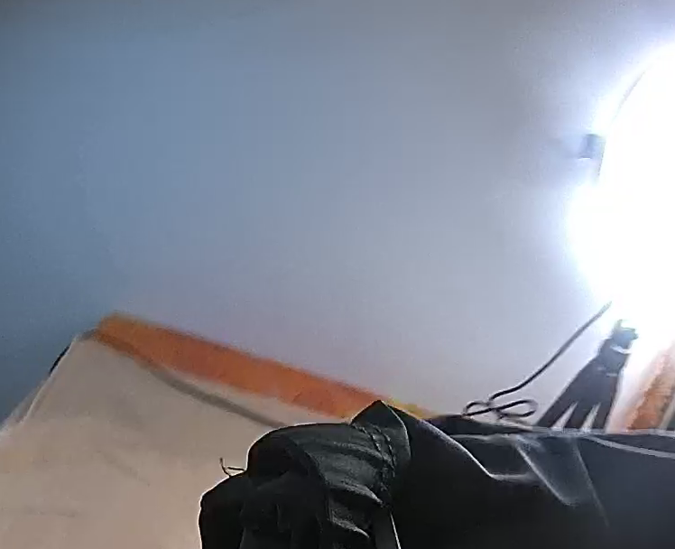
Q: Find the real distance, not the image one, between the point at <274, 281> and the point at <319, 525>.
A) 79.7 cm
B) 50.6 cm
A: B)
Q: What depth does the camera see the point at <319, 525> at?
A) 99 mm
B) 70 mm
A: A)
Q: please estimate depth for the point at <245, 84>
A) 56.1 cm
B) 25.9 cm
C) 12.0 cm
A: A)
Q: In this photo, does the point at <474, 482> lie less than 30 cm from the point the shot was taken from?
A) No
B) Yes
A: B)
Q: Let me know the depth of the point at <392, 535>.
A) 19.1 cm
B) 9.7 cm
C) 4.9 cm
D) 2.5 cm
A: B)
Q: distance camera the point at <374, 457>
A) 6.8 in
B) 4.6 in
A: B)
